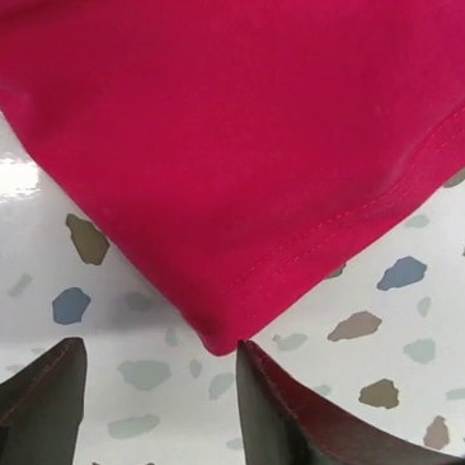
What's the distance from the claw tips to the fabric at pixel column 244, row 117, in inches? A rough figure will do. Roughly 3 inches.
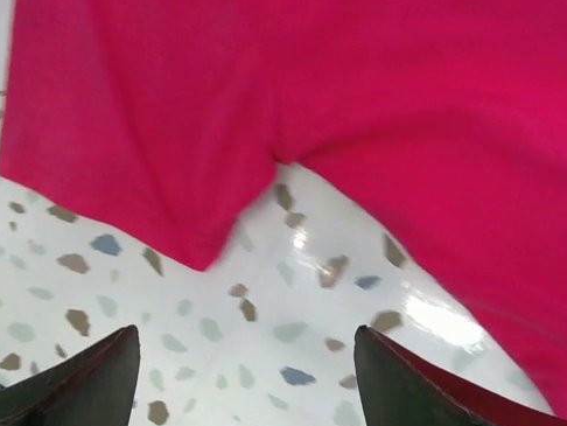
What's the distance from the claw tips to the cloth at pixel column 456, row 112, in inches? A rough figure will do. Roughly 5 inches.
